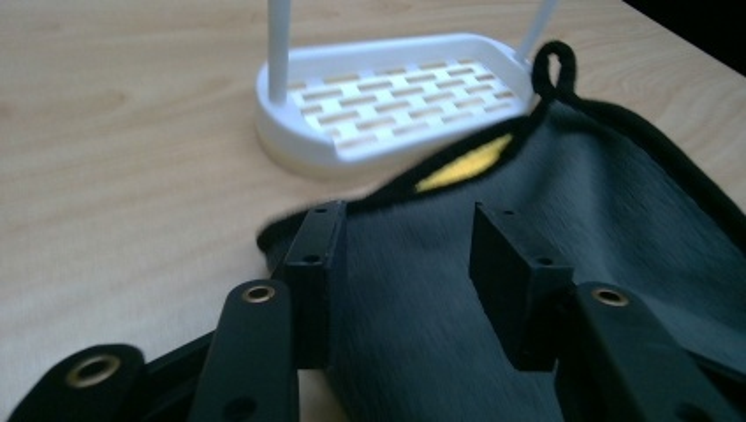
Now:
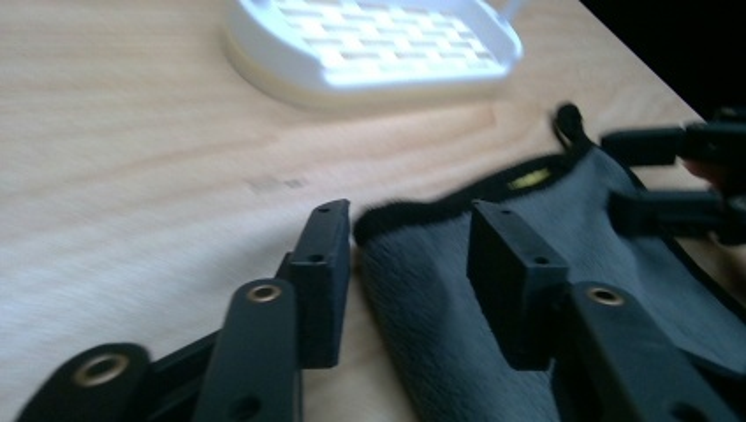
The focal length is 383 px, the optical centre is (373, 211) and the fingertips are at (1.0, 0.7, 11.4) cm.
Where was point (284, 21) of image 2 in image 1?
[300, 112]
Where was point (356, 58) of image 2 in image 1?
[371, 127]
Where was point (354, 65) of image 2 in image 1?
[369, 135]
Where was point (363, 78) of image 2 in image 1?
[376, 146]
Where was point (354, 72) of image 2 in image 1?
[368, 142]
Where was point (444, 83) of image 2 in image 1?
[459, 133]
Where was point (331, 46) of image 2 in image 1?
[347, 121]
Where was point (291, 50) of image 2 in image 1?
[306, 138]
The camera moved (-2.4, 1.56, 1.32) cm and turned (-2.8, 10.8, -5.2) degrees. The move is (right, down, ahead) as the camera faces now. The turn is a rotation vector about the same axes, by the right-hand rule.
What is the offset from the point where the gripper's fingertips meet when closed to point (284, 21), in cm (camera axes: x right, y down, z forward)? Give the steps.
Same point in image 1: (300, 112)
Lens distortion: small
Corrected for the turn = (300, 112) rotated by (2.8, -10.8, 5.2) degrees = (231, 76)
Parallax in y = 76 - 21 = 55 px
Pixels from centre = 76 - 211 = -135 px
Depth = (focal length * move down - pixels from centre * move ahead) / parallax = (383 * 1.56 - (-135) * 1.32) / 55 = (597.48 - (-178.2)) / 55 = 775.68 / 55 = 14.1 cm
Right of the camera = (x - centre x) * depth / focal length = (284 - 373) * 14.1 / 383 = -3.3 cm
Down from the camera = (y - centre y) * depth / focal length = (21 - 211) * 14.1 / 383 = -7.0 cm
Offset = (right, down, depth) - fingertips = (-3.3, -7.0, 14.1) - (1.0, 0.7, 11.4) = (-4.3, -7.7, 2.7) cm
Would closing now pinch that exact spot? no
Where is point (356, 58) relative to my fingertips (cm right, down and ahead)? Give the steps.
Same point in image 1: (371, 127)
Lens distortion: small
Corrected for the turn = (371, 127) rotated by (2.8, -10.8, 5.2) degrees = (306, 102)
Parallax in x = 306 - 356 = -50 px
Pixels from centre = 306 - 373 = -67 px
Depth = (focal length * move right - pixels from centre * move ahead) / parallax = (383 * (-2.4) - (-67) * 1.32) / (-50) = (-919.2 - (-88.44)) / (-50) = -830.76 / (-50) = 16.6 cm
Right of the camera = (x - centre x) * depth / focal length = (356 - 373) * 16.6 / 383 = -0.7 cm
Down from the camera = (y - centre y) * depth / focal length = (58 - 211) * 16.6 / 383 = -6.6 cm
Offset = (right, down, depth) - fingertips = (-0.7, -6.6, 16.6) - (1.0, 0.7, 11.4) = (-1.7, -7.3, 5.2) cm
Would closing now pinch that exact spot? no
